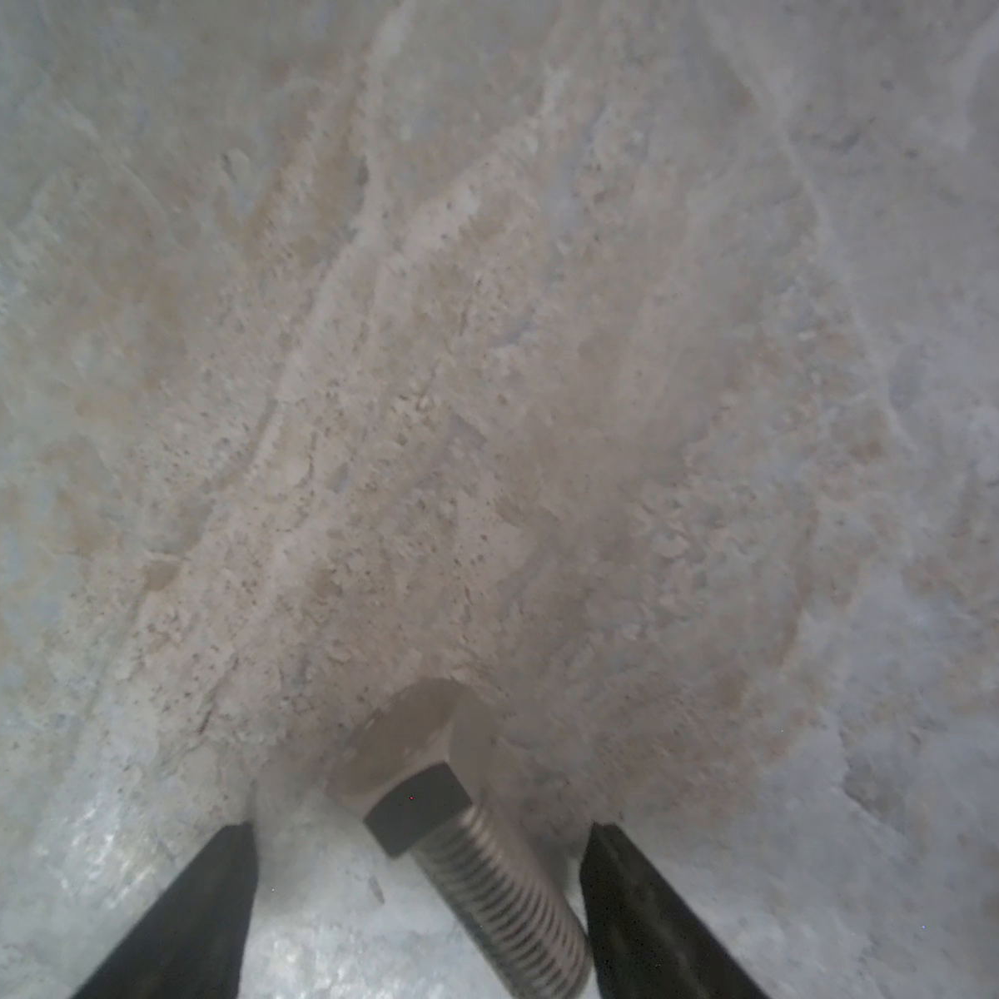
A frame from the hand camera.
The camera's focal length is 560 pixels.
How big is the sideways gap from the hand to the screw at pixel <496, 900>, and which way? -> 0.5 inches to the right
